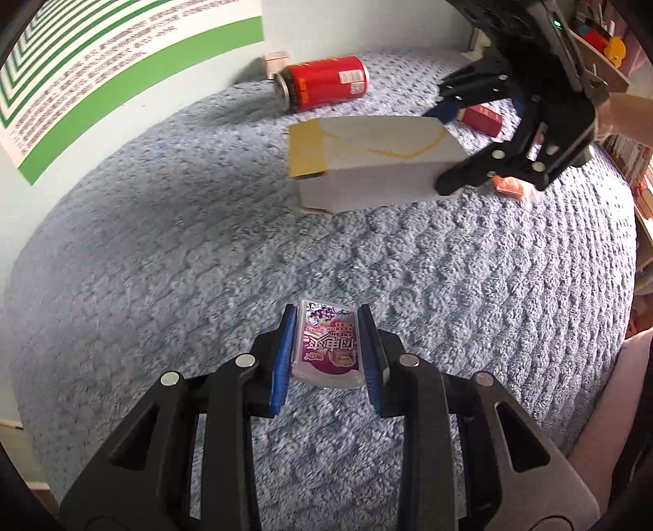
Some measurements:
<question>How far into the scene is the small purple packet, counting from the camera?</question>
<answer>~4.2 in</answer>
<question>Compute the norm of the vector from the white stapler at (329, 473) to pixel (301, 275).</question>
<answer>No white stapler in view, so I can't say.</answer>
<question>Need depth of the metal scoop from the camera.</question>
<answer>I can't see the metal scoop here.</answer>
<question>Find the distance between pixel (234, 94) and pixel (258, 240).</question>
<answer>~13.2 in</answer>
